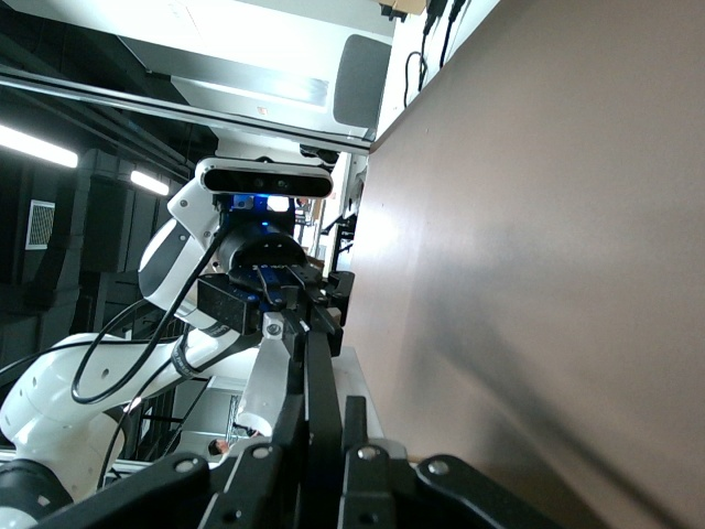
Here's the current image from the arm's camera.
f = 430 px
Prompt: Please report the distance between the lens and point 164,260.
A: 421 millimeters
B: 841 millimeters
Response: A

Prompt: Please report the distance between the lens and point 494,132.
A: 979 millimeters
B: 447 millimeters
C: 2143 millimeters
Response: B

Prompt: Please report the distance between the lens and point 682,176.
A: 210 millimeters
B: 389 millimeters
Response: A

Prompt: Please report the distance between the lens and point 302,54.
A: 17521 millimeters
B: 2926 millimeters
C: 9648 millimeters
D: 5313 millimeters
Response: B

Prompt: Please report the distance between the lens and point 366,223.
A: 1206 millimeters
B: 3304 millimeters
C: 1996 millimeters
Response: A

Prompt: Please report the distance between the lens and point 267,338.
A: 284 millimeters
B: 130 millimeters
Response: A

